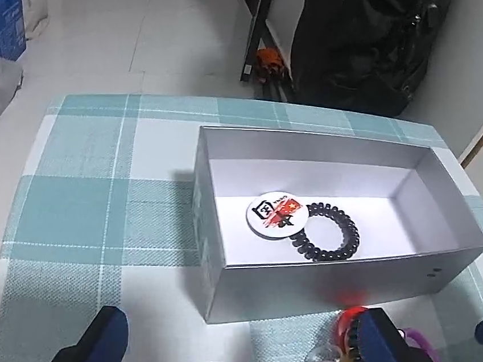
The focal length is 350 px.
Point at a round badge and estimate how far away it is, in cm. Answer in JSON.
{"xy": [275, 215], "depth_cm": 23.7}
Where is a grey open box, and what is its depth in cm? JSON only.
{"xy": [356, 286], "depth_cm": 18.6}
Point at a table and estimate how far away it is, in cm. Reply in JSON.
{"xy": [83, 189], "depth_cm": 22.8}
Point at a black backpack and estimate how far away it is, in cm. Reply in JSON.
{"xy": [379, 7], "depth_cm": 39.5}
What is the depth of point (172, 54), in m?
1.183
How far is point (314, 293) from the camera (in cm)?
18.2
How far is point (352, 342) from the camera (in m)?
0.185
